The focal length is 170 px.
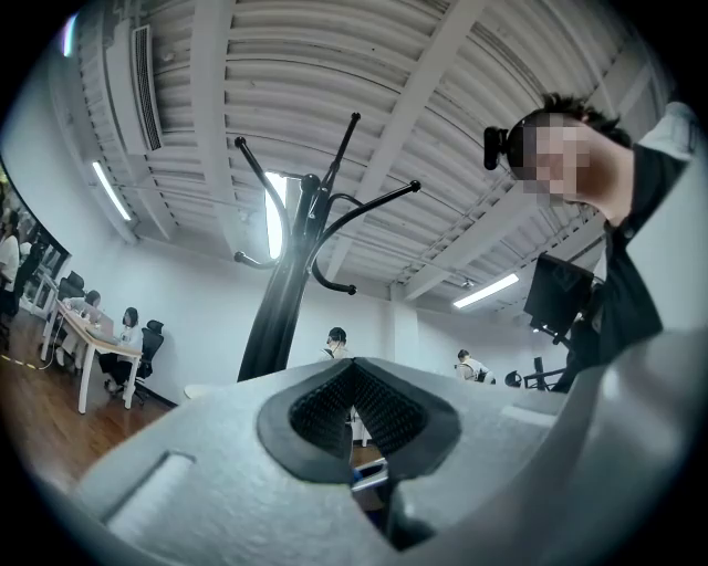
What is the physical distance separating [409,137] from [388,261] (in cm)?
198.7

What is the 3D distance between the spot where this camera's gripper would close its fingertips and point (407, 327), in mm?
3428

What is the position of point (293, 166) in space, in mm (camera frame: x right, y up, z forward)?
(-651, 1258, 1609)

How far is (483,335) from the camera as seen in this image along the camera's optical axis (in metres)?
3.84

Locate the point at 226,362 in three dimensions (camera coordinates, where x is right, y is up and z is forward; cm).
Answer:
(-203.3, -135.6, 216.1)

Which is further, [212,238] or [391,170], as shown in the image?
[212,238]

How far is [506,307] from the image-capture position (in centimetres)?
405.8

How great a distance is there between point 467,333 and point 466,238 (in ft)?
9.48

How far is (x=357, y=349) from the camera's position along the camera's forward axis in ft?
9.60

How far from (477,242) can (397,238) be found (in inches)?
44.22

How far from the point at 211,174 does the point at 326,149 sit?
1.34 meters

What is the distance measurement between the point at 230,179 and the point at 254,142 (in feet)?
2.22

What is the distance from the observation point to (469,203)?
1.76 m

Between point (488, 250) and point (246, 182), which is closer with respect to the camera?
point (246, 182)

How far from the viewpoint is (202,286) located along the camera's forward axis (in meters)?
2.43

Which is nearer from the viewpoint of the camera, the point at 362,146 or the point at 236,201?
the point at 362,146

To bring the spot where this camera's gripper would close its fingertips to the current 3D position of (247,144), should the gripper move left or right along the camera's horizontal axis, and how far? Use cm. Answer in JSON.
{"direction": "left", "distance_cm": 115.0}

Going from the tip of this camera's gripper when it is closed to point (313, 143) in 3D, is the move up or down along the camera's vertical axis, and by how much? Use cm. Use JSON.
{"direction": "up", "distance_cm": 141.4}

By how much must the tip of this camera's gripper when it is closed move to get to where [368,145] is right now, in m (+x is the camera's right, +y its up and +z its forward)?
(0.158, 1.362, 1.270)

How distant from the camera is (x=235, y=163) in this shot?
1.53m

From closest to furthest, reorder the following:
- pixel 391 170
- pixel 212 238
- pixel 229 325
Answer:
pixel 391 170
pixel 229 325
pixel 212 238

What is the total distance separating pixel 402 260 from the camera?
288.1 centimetres

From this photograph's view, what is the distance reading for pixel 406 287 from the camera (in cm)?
342.4

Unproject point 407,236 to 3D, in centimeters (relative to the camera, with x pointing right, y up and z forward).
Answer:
(82.9, 63.5, 237.8)

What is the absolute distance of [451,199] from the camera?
5.796 ft

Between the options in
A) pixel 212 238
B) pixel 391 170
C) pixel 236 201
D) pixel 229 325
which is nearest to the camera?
pixel 391 170

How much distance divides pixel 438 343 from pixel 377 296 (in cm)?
176.6
